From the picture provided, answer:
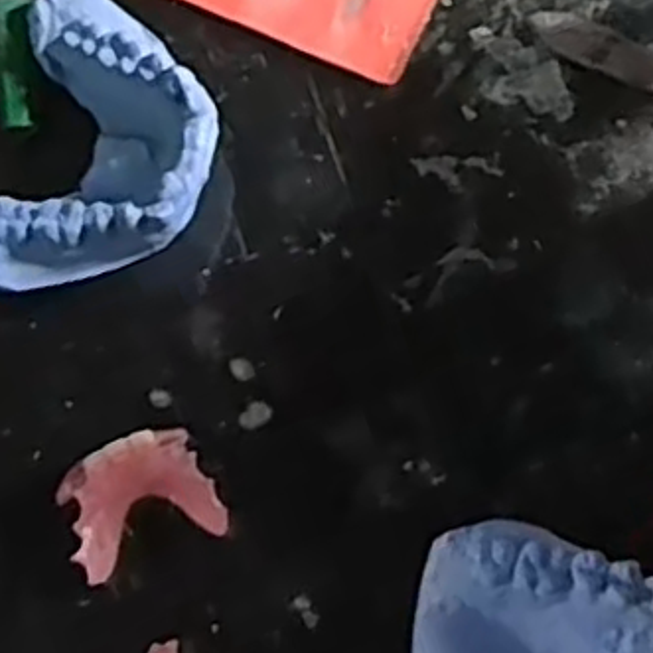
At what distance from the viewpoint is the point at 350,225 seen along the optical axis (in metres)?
0.286

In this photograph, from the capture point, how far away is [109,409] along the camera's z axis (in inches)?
10.92

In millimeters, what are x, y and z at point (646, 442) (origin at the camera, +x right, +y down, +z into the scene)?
(77, 28, 273)

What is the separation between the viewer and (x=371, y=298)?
0.923 ft

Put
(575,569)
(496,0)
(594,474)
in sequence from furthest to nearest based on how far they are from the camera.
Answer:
(496,0), (594,474), (575,569)

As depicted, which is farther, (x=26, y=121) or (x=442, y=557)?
(x=26, y=121)

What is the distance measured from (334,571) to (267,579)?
0.016 meters

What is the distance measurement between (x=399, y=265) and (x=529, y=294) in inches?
1.30

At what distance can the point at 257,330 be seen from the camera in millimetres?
281

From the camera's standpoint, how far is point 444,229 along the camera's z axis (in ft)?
0.936

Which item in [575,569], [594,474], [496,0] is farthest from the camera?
[496,0]

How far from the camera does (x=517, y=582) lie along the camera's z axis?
24.3 cm

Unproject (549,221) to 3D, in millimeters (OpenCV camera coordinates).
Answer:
(56, -26, 286)

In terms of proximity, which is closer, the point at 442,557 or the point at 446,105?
the point at 442,557

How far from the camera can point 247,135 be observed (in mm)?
293

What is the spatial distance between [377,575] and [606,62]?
141 mm

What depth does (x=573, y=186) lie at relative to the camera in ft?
0.945

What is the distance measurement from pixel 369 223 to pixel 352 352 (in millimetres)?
33

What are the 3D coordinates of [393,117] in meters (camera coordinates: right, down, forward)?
(0.017, -0.054, 0.292)

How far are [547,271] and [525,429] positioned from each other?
0.131 ft

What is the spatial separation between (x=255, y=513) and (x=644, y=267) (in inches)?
4.47

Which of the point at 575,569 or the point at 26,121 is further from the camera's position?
the point at 26,121

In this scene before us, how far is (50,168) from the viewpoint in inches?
11.17
